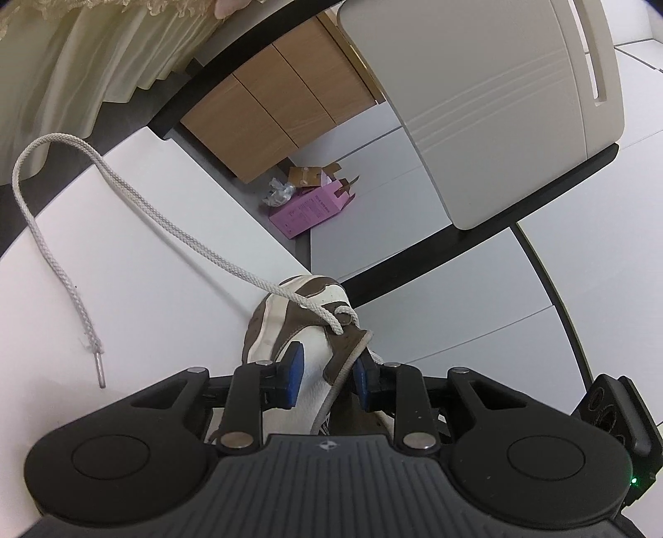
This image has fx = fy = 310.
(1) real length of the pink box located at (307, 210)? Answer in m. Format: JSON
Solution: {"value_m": 0.319}
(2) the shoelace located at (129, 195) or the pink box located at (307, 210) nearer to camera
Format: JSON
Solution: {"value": "shoelace"}
